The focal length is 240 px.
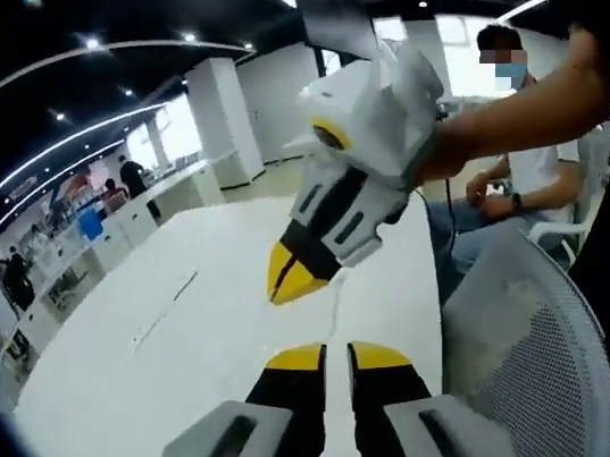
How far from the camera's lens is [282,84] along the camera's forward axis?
435.4 centimetres

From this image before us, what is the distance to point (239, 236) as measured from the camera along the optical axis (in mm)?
740

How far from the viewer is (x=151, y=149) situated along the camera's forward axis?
4.972m

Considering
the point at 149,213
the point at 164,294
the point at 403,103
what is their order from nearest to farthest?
the point at 403,103, the point at 164,294, the point at 149,213

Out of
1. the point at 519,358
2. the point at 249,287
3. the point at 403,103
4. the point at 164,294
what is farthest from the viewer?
the point at 164,294

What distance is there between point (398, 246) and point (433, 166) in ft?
1.131

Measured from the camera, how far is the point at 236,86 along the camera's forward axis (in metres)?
4.038

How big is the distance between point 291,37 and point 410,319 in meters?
5.392

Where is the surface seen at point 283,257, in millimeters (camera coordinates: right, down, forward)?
(-18, 24, 194)

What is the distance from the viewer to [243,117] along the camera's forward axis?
4.254 m

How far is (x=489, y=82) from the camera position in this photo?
8.748 ft

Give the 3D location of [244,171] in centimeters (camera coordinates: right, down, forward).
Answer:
(-111.7, -103.3, 423.5)

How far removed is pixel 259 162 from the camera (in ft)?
15.343

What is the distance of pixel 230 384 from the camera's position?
0.298 metres

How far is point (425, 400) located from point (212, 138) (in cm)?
485.7

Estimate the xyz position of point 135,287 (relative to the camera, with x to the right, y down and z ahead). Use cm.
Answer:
(-56.8, 18.9, 63.4)

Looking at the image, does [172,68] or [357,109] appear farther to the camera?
[172,68]

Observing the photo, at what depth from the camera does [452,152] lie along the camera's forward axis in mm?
165

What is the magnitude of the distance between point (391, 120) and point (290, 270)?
131mm

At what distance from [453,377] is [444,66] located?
473.7 centimetres

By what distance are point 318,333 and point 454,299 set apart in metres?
0.217

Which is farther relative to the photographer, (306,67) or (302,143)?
(306,67)

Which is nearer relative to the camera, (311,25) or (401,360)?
(401,360)
